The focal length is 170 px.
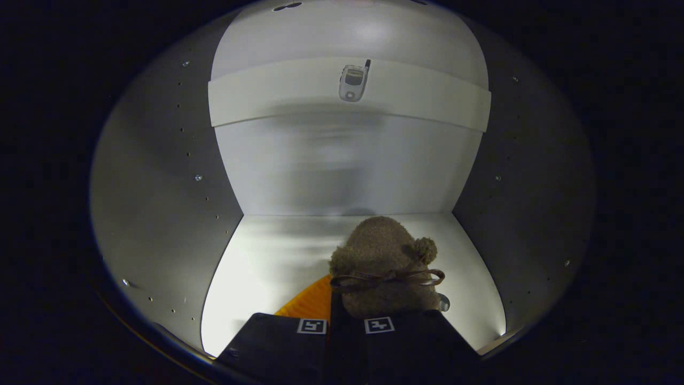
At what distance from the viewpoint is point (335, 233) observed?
0.203 meters

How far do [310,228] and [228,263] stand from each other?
0.115 metres

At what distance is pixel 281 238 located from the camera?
0.196m

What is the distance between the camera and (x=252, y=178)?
19.1 cm

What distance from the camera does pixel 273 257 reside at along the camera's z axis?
0.171 meters

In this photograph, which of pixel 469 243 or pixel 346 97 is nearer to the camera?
pixel 346 97

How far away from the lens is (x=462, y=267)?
0.154 m

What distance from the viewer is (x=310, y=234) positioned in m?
0.202

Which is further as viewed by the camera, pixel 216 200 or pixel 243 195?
pixel 243 195

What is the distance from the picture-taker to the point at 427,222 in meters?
0.221

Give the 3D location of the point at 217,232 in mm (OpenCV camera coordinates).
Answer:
(-162, 48, 172)

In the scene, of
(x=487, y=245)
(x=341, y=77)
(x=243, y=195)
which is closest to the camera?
(x=341, y=77)

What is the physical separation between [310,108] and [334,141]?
0.045 meters

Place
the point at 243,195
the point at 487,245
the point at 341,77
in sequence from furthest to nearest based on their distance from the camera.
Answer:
the point at 243,195 > the point at 487,245 > the point at 341,77

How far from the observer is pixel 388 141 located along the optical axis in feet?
0.554

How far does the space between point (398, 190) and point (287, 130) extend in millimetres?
150

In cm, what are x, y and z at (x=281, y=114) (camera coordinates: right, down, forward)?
(-6.3, -9.6, 14.5)

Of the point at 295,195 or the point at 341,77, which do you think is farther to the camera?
the point at 295,195

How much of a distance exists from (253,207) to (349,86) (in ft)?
0.683

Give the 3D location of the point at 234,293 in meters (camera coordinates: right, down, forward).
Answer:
(-0.115, 0.111, 0.126)

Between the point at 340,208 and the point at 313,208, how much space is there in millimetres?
35

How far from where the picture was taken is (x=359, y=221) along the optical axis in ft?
0.730

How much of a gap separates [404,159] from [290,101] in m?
0.137
